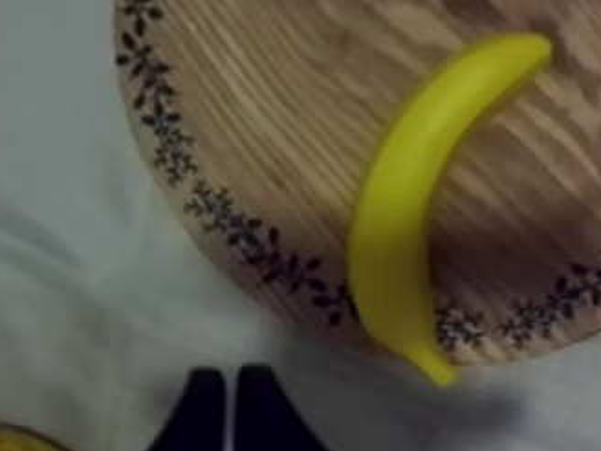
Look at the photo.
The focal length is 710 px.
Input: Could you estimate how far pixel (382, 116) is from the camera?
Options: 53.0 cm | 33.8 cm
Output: 33.8 cm
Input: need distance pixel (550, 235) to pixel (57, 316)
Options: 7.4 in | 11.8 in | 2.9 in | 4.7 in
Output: 11.8 in
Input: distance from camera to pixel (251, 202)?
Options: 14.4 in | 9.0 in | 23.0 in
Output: 14.4 in
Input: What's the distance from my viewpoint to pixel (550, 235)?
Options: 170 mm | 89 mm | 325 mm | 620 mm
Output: 325 mm
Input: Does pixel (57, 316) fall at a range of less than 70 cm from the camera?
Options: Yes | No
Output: Yes
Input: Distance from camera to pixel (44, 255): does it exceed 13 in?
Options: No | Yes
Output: Yes
